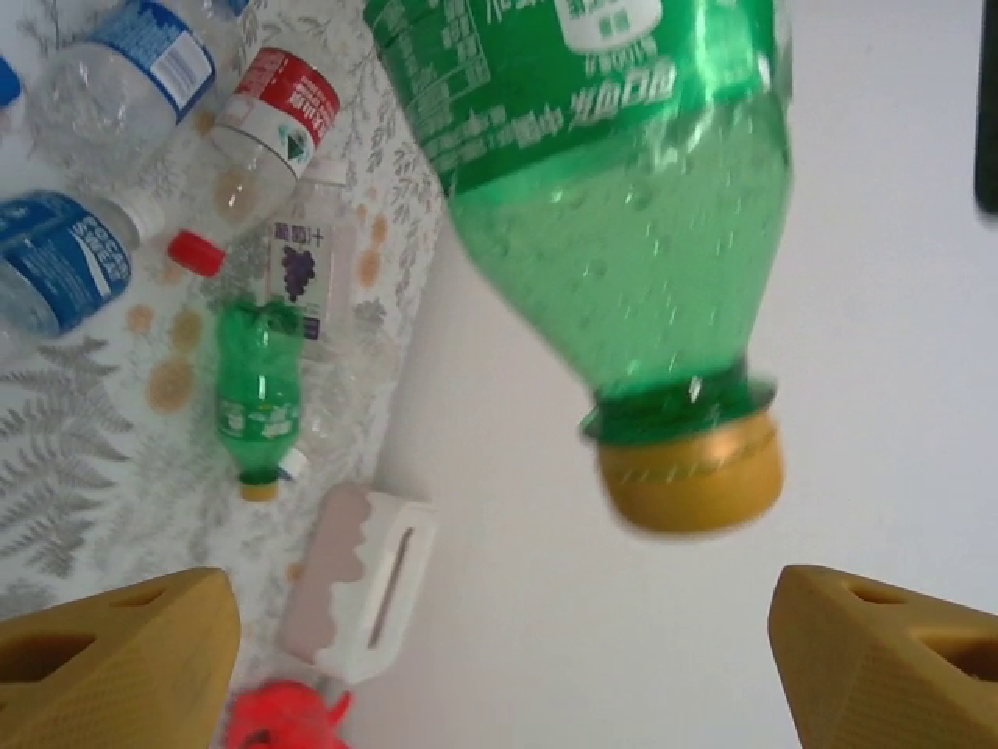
<question>Give me the width of the green bottle at x=261, y=339, please.</question>
<answer>2.3 inches</answer>
